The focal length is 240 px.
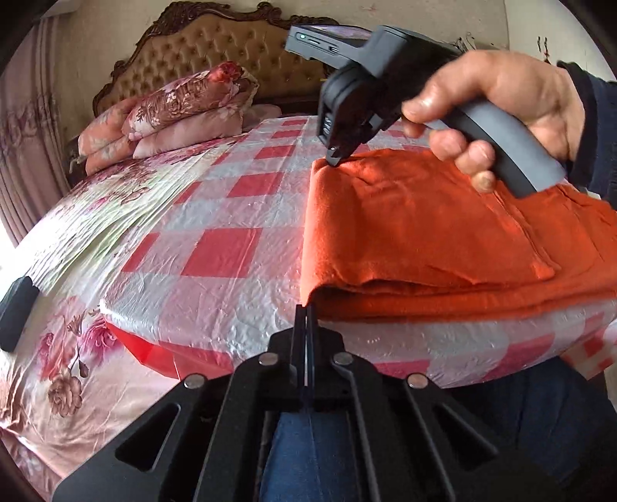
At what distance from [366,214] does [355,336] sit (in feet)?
0.30

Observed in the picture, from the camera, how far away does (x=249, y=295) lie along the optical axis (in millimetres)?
150

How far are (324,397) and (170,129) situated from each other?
1.31 metres

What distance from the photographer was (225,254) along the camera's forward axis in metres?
0.18

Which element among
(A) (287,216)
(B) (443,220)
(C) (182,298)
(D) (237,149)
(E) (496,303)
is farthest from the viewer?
(D) (237,149)

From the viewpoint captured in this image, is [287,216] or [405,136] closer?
[287,216]

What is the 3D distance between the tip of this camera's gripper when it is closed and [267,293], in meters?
0.03

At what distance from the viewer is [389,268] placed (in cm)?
13.2

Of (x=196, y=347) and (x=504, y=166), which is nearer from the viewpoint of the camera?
(x=504, y=166)

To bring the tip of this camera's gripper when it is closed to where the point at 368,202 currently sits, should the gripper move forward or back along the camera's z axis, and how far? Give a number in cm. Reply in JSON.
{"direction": "forward", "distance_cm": 5.6}

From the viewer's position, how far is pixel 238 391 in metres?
0.06

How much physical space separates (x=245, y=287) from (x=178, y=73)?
191.1cm

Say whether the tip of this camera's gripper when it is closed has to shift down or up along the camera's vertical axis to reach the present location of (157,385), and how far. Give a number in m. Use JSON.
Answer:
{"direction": "down", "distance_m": 0.120}

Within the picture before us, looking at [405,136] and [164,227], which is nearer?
[164,227]

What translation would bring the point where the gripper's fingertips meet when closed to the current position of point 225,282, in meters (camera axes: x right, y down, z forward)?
(-0.058, -0.014, 0.029)

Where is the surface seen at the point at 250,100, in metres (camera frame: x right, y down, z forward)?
(-0.344, -0.890, 1.164)

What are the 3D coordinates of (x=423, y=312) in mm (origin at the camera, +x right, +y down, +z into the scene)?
(67, 35, 125)

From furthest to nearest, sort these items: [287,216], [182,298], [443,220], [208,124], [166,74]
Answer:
[166,74]
[208,124]
[287,216]
[443,220]
[182,298]

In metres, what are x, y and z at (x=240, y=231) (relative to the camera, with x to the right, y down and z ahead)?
(-0.059, -0.018, 0.201)

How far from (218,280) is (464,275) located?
0.549ft

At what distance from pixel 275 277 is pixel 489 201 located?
0.737 feet

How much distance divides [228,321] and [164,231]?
143 mm

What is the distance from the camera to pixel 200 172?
664 mm

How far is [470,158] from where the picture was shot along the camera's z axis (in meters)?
0.10

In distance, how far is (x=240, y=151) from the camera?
37.5cm

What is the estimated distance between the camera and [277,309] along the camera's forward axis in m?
0.14

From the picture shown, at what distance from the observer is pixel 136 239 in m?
0.43
